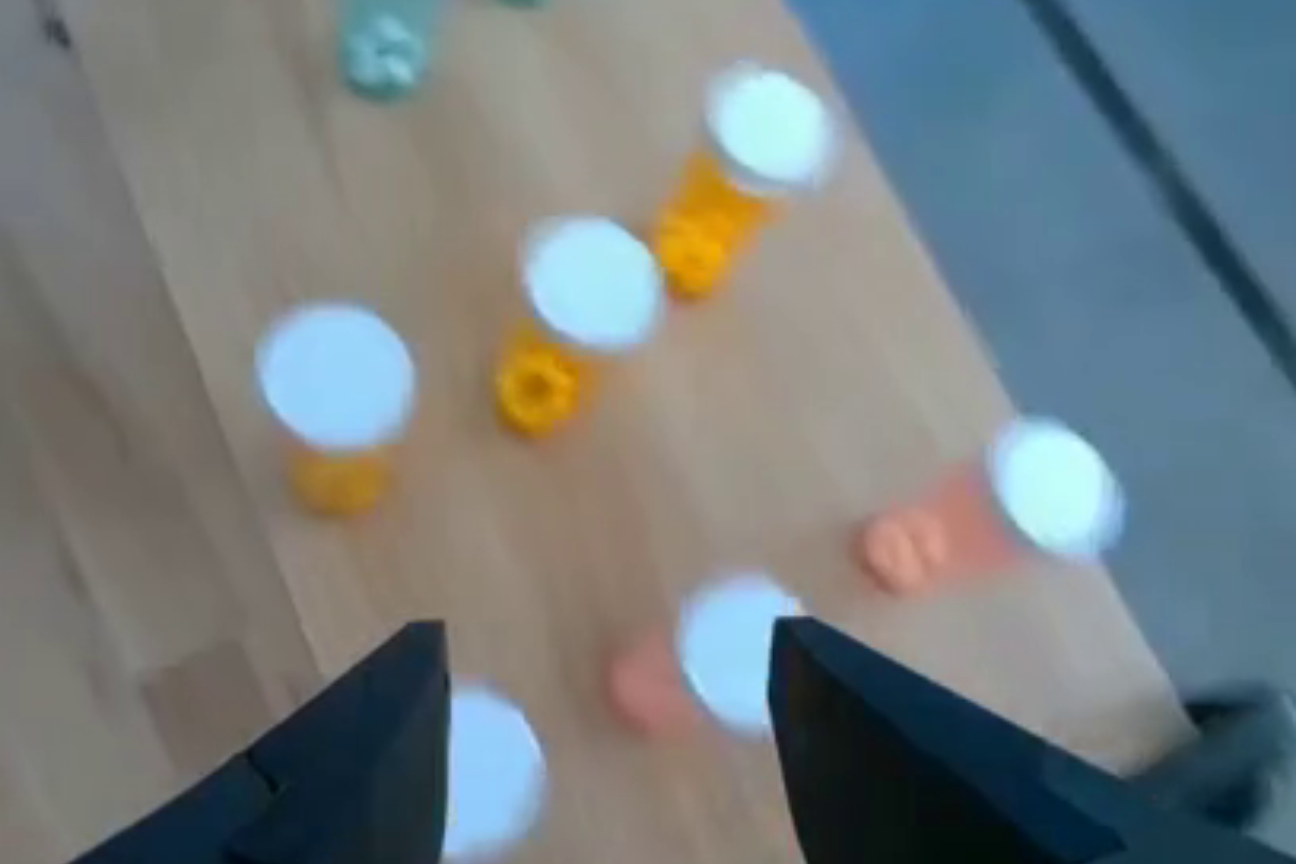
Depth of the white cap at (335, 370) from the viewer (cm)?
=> 18.8 cm
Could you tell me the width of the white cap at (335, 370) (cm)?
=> 2.8 cm
